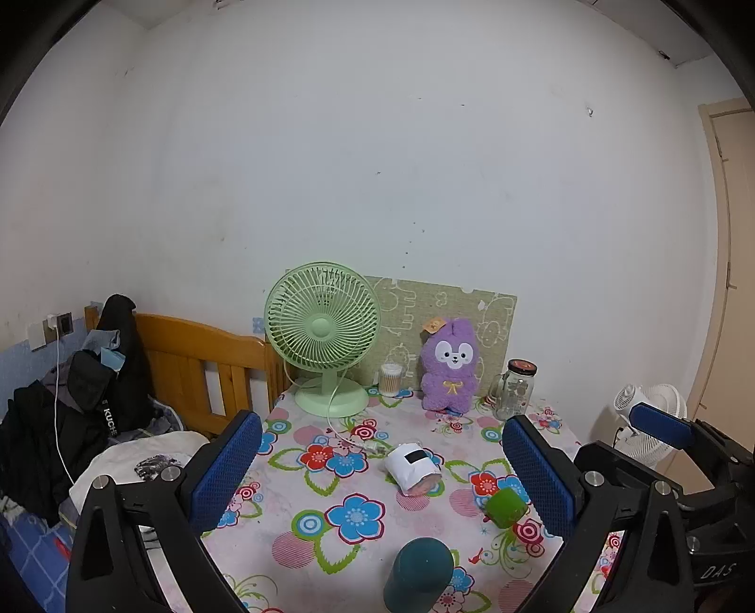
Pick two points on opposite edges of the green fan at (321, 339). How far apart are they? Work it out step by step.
Physical span: about 20.6 cm
Endpoints: (268, 337), (374, 341)
Apparent span = sqrt((374 - 268)^2 + (341 - 337)^2) = 106 px
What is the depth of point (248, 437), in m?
0.096
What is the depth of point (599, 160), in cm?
56.8
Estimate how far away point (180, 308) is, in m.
0.736
